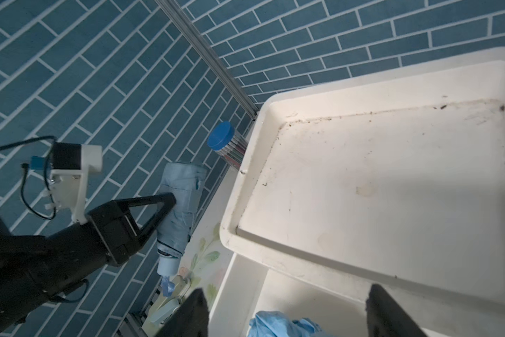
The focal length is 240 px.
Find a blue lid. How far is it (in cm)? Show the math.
Pixel: (222, 132)
Edge pixels: (210, 147), (231, 124)
Size in the image = √((231 - 210)² + (147 - 124)²) = 31 px
True size ≈ 6.7 cm
Distance = focal length × true size / size in the image = 240 × 6.7 / 31 = 51.9 cm
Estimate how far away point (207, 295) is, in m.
0.561
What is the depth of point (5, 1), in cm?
46.0
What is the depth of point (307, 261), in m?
0.204
